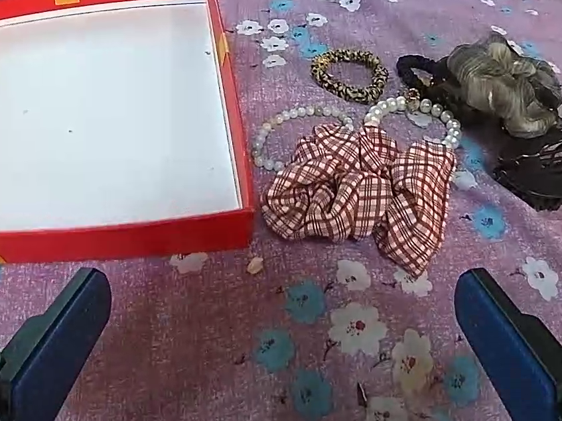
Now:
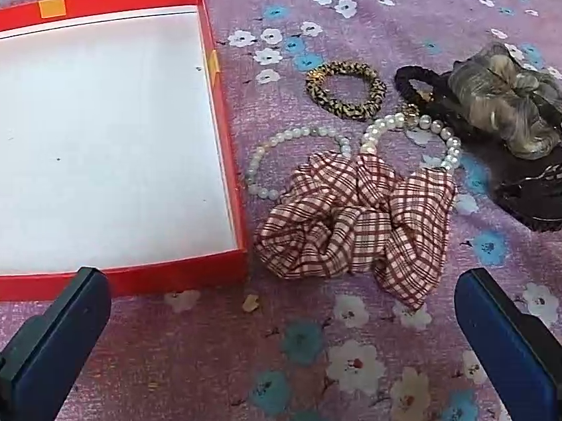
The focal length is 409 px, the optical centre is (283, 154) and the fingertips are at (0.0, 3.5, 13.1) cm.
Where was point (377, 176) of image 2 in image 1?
[379, 147]
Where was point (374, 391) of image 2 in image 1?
[376, 352]
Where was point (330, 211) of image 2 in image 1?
[334, 176]
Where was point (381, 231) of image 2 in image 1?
[383, 196]
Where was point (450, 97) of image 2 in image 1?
[449, 79]
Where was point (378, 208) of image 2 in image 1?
[380, 174]
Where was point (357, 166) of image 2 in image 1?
[360, 136]
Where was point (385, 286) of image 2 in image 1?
[386, 251]
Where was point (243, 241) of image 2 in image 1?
[250, 202]
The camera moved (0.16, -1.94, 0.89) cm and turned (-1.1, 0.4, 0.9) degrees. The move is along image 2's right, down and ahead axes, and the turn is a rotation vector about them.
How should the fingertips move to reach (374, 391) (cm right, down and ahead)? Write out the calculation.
In image 1: (376, 352)
Lens distortion: too large to triangulate
Estimated depth ~ 14.8 cm
Right of the camera ~ 3.8 cm
Down from the camera ~ 10.0 cm
From the fingertips = (right, down, depth) - fingertips = (3.8, 10.0, 14.8) - (0.0, 3.5, 13.1) = (3.8, 6.5, 1.7) cm
Would the fingertips close on that exact spot? no
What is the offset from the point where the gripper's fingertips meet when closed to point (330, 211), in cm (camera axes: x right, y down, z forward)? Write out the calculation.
In image 1: (334, 176)
Lens distortion: small
Without the rotation = (334, 176) rotated by (1.1, -0.4, -0.9) degrees = (331, 167)
Disparity in y = 167 - 211 = -44 px
Pixels from centre = 167 - 154 = 13 px
Depth = (focal length * move down - pixels from centre * move ahead) / disparity = (409 * (-1.94) - 13 * 0.89) / (-44) = (-793.46 - 11.57) / (-44) = -805.03 / (-44) = 18.3 cm
Right of the camera = (x - centre x) * depth / focal length = (330 - 283) * 18.3 / 409 = 2.1 cm
Down from the camera = (y - centre y) * depth / focal length = (211 - 154) * 18.3 / 409 = 2.6 cm
From the fingertips = (right, down, depth) - fingertips = (2.1, 2.6, 18.3) - (0.0, 3.5, 13.1) = (2.1, -0.9, 5.2) cm
Would the fingertips close on that exact spot? no
